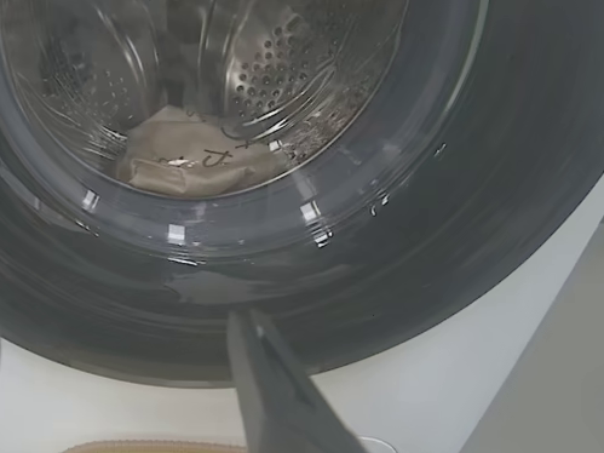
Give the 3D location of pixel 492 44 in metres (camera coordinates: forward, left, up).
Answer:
(0.395, -0.108, 0.107)

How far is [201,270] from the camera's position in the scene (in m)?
0.416

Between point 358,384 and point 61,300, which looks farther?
point 358,384

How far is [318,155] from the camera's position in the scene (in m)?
0.454

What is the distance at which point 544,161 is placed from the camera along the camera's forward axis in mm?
421

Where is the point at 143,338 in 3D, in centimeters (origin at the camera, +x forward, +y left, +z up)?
(40.9, 11.1, -8.1)

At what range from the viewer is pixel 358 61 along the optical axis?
1.375 ft

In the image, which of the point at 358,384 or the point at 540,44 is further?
the point at 358,384

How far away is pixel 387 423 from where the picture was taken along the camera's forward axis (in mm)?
572

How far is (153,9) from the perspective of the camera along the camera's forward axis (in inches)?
14.33

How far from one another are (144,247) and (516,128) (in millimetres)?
247

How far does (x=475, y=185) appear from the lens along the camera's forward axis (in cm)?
42.6

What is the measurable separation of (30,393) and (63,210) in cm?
18.6

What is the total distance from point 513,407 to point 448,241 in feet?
1.847

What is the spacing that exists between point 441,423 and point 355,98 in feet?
1.068

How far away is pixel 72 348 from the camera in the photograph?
0.399 meters

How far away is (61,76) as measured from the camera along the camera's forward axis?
1.184 ft

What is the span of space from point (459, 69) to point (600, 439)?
68.9 cm

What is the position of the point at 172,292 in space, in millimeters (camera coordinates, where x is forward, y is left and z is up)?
(408, 89, -47)

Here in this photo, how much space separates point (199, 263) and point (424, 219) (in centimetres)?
15.4
